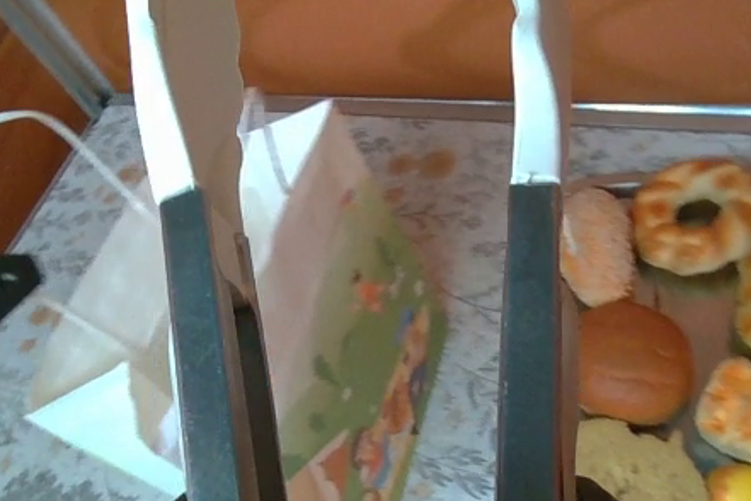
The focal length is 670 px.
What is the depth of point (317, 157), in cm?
36.2
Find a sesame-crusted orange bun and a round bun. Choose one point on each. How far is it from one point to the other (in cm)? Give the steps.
Sesame-crusted orange bun: pixel (598, 249), depth ≈ 51.4 cm
Round bun: pixel (636, 370), depth ≈ 45.8 cm
Gap in the image plane ≈ 8.7 cm
Depth gap = 51.4 − 45.8 = 5.6 cm
Straight-line distance = √(gap in the image plane² + depth gap²) = √(8.7² + 5.6²) = 10.3 cm
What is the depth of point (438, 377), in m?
0.557
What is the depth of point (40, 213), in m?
0.833
